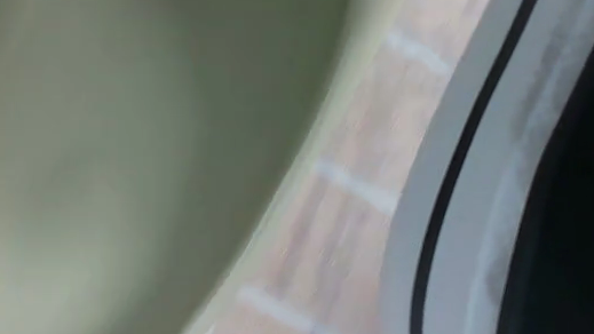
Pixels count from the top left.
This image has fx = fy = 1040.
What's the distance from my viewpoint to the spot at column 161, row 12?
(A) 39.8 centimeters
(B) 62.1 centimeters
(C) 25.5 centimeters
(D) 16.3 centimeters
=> C
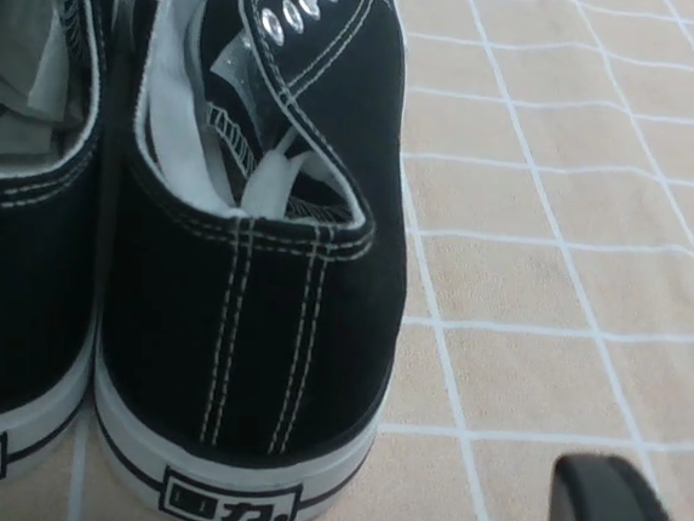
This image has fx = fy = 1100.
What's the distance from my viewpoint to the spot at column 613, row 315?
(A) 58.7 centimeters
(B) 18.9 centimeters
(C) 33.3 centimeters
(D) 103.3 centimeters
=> C
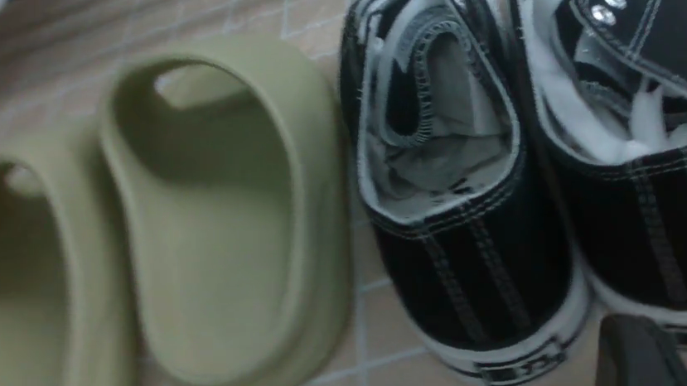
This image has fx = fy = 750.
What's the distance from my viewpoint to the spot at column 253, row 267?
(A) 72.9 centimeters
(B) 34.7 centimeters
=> B
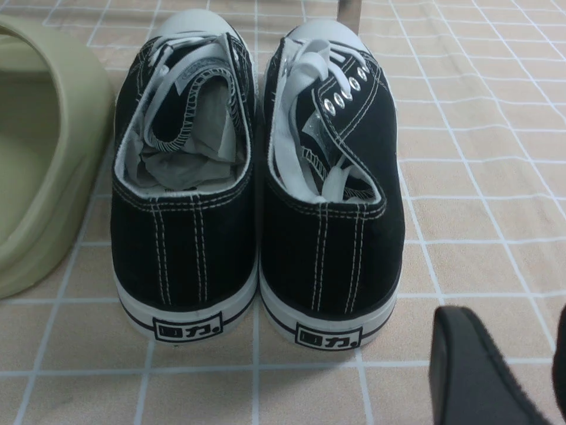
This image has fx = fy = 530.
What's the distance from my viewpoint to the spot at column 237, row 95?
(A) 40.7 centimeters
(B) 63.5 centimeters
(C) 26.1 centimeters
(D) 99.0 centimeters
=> C
